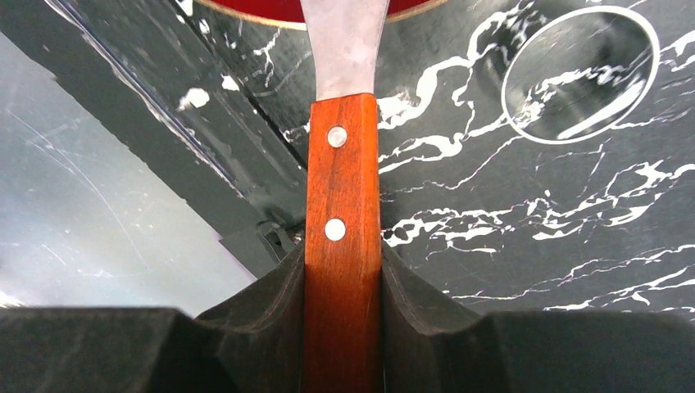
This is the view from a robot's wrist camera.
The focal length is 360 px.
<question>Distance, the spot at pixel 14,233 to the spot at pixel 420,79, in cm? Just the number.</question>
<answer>46.2</answer>
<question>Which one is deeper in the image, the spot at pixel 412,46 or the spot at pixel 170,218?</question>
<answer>spot at pixel 170,218</answer>
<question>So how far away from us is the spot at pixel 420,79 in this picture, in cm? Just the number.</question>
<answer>22.2</answer>
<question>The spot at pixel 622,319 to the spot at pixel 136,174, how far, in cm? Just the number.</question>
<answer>34.6</answer>
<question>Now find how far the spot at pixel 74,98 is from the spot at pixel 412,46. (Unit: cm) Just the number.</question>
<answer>25.2</answer>
